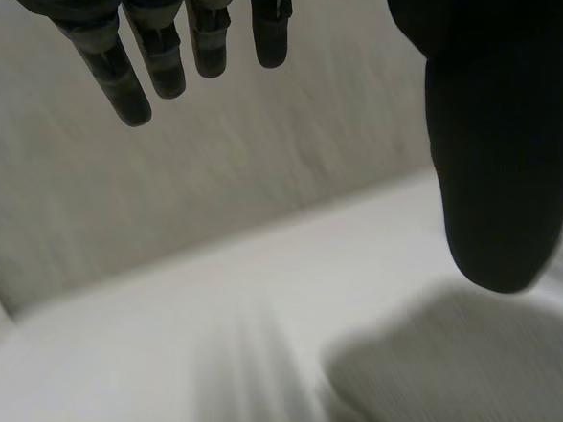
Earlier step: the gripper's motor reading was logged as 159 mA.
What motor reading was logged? The logged motor reading was 159 mA.
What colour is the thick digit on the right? It is black.
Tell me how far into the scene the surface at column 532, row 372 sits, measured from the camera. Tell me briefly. Approximately 31.3 cm.
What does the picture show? Dark robotic fingers reach in from the top and right over a blurry scene with a white surface and grey areas.
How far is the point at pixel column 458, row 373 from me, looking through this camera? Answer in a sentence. The point at pixel column 458, row 373 sits about 32.4 cm away.
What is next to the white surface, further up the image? A blurry grey area
